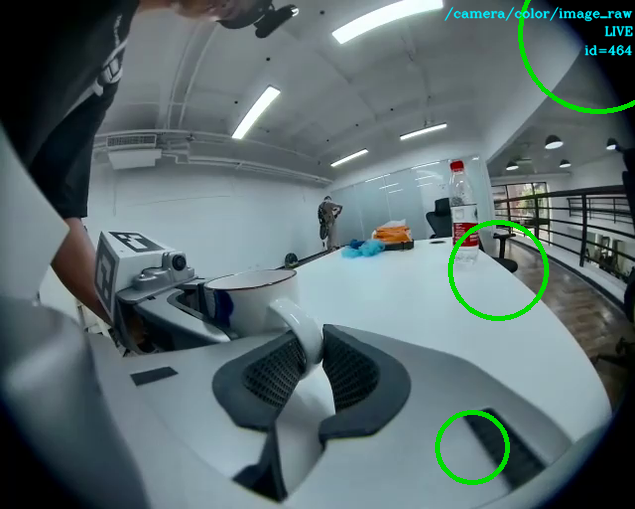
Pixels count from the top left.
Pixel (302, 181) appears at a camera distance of 5.15 meters.
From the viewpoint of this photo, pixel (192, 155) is 2.18 meters away.
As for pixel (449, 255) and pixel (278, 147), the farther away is pixel (278, 147).
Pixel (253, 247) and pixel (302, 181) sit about 3.04 meters from each other.
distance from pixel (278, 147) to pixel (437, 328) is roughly 4.15 meters
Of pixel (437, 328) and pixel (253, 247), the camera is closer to pixel (437, 328).
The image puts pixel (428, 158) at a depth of 3.51 meters.
